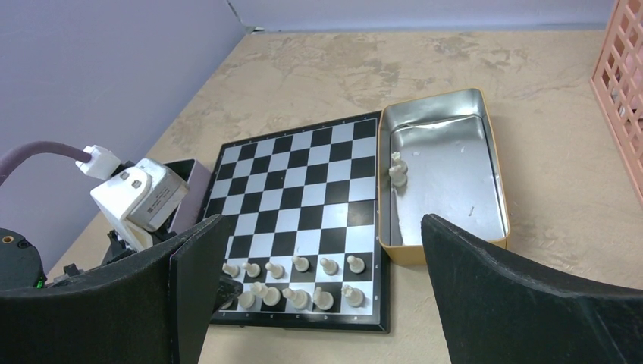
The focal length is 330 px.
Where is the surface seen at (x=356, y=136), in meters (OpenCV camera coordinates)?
(0.039, -0.069, 0.444)

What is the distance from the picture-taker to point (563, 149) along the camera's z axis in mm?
344

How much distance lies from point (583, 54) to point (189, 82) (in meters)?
0.703

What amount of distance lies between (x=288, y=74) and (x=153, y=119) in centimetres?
30.6

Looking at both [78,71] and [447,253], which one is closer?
[447,253]

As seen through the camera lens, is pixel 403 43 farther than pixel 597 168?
Yes

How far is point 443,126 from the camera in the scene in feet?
1.360

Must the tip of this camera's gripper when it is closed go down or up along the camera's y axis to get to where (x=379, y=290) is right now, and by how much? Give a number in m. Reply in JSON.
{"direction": "down", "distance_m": 0.087}

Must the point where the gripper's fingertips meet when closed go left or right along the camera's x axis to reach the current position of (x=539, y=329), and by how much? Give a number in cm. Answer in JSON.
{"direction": "right", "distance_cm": 4.5}

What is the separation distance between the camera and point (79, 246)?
1.922 feet

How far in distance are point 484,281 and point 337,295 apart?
0.866 feet

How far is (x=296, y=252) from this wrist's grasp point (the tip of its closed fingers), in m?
0.245

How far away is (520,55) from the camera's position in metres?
0.432

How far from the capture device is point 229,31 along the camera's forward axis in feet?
2.552

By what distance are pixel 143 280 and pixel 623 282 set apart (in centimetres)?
34.8

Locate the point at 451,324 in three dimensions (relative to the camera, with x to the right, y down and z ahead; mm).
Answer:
(43, 48, 115)

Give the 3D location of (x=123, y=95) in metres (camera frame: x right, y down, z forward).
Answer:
(-0.395, -0.178, 0.630)

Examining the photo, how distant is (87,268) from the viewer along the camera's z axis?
543mm

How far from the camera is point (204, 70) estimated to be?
0.745 meters

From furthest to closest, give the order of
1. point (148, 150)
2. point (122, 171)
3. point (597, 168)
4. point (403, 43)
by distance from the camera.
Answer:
point (148, 150) → point (403, 43) → point (597, 168) → point (122, 171)

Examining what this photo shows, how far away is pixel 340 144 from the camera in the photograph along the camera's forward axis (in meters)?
0.447

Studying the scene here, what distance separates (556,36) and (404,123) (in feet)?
0.749

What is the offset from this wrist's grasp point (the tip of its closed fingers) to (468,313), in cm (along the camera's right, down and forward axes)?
(4.5, 2.4, -4.8)

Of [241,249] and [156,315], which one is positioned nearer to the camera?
[156,315]

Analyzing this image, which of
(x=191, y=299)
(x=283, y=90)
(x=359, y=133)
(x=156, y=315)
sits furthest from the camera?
(x=283, y=90)

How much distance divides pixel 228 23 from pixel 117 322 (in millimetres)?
835

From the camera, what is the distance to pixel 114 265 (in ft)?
0.294
